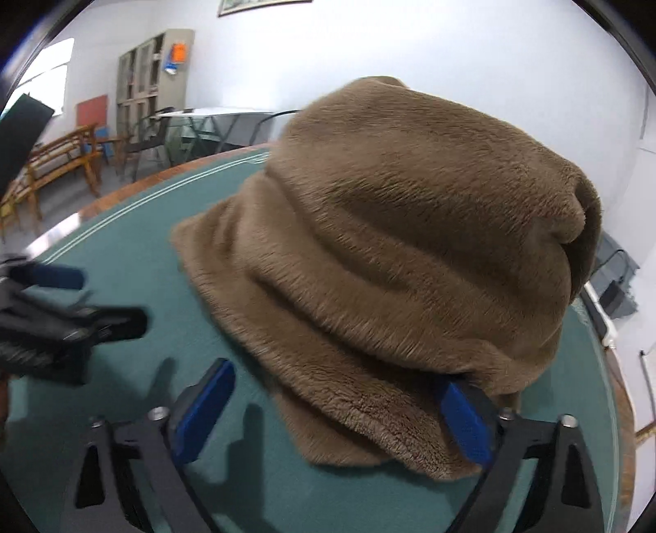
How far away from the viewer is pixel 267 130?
1.902 m

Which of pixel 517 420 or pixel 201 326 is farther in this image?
pixel 201 326

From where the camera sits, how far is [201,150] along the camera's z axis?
6.971ft

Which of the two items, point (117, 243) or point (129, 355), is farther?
point (117, 243)

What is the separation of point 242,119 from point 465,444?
2.517m

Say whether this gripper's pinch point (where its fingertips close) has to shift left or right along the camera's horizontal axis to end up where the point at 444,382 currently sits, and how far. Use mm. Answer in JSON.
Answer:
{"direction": "right", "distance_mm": 43}

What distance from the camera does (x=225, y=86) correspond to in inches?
71.44

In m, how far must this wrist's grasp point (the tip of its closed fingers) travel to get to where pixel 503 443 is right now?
0.094

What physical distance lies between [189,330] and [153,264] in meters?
0.067

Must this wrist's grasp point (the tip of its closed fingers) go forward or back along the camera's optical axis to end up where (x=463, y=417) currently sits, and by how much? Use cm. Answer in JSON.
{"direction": "back", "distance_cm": 6.0}

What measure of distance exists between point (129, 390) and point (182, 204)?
18.9 cm

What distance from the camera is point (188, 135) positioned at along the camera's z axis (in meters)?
2.057

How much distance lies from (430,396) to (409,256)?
0.195ft

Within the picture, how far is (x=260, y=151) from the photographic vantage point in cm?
37.8

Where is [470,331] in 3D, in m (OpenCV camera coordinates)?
(0.052, 0.016, 0.083)

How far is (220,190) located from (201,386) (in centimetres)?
23.0

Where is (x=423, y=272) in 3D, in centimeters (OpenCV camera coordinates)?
(3.1, -0.6, 8.2)

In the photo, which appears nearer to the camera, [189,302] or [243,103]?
[189,302]

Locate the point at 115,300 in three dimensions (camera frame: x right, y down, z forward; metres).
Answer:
(-0.137, 0.007, 0.116)

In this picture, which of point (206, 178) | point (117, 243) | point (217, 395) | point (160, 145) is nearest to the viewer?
point (217, 395)

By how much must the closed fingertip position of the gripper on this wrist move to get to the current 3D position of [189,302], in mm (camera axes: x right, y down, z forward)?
(-86, -29, 3)

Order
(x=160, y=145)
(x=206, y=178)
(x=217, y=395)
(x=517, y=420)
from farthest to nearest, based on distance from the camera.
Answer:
(x=160, y=145) > (x=206, y=178) > (x=217, y=395) > (x=517, y=420)

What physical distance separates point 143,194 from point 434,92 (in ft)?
6.156

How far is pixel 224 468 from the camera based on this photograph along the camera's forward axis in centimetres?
8.0

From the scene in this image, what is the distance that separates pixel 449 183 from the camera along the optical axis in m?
0.067

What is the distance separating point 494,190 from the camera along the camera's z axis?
0.064 meters

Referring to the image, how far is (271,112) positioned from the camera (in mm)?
1755
